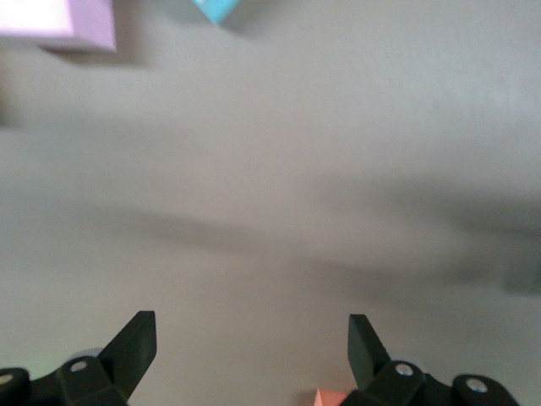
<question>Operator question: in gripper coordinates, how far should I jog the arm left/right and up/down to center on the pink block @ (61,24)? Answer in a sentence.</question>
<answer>Move 12.3cm to the left and 17.2cm up.</answer>
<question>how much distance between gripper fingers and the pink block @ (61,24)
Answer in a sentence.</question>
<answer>It measures 21.9cm.</answer>
